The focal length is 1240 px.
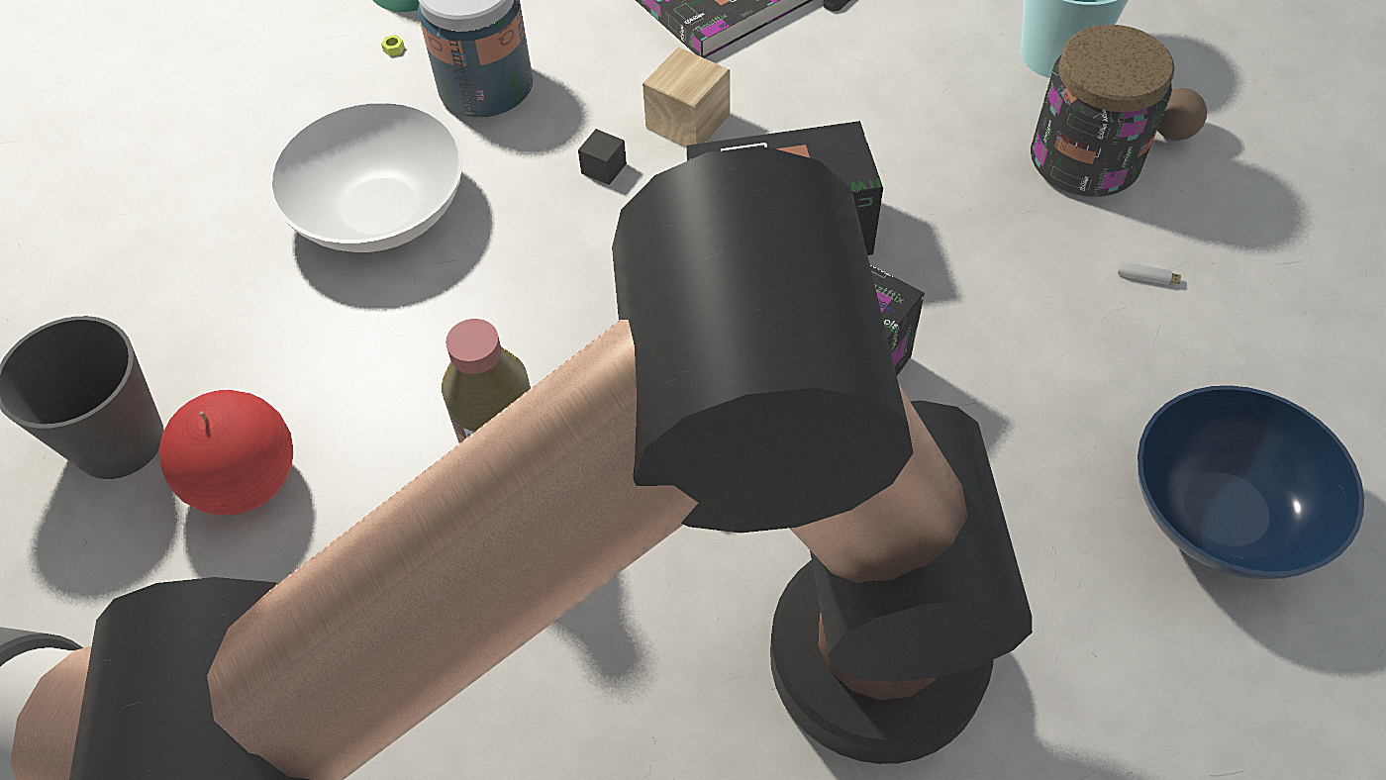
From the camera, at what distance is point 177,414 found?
781mm

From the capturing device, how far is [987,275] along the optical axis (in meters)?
0.91

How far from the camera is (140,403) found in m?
0.80

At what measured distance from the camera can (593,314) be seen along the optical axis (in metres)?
0.90

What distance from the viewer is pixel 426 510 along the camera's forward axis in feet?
1.46

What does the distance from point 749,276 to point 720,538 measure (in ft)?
1.32

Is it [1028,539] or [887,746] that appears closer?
[887,746]

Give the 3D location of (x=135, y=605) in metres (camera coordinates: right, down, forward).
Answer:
(-0.213, 0.082, 0.475)

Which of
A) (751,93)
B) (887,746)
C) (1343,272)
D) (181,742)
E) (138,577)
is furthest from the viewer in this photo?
(751,93)

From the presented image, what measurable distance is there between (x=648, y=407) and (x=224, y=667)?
0.19 m

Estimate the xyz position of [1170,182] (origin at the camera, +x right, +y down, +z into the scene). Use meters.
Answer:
(0.368, -0.160, 0.959)

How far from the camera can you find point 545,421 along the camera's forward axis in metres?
0.44

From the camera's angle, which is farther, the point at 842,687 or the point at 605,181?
the point at 605,181

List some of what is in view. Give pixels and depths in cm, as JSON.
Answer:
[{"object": "cube", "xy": [687, 98], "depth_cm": 95.2}, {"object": "ball", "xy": [1183, 115], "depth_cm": 95.2}]

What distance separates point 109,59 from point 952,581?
0.88 metres

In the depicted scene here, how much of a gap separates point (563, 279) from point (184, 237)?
29.7cm

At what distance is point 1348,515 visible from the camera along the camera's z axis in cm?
75.7

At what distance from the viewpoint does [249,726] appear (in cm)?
44.7
